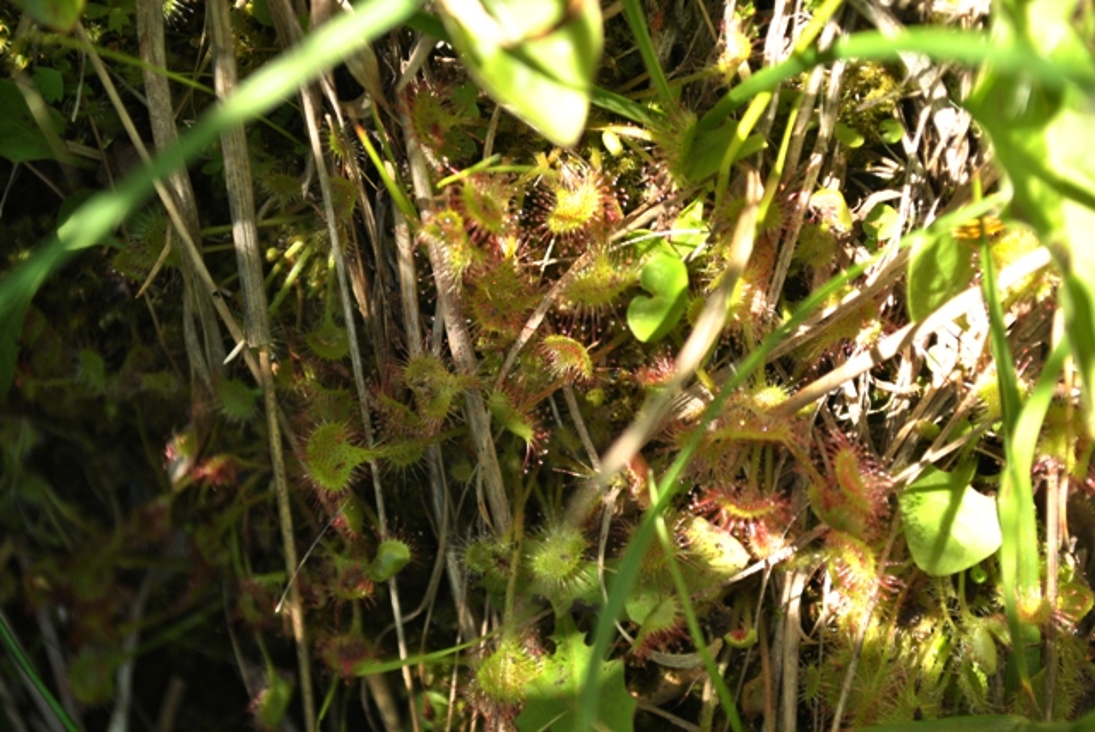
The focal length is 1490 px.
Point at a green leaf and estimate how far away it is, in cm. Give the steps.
Position in the image: (948, 522)
Edges: (929, 466), (962, 570)
Apparent size = √((962 − 929)² + (570 − 466)²) = 109 px
Actual size ≈ 1.6 cm
Distance = focal length × actual size / apparent size = 1490 × 1.6 / 109 = 21.9 cm
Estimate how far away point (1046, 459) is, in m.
0.217
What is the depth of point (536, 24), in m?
0.157
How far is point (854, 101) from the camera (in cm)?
22.1
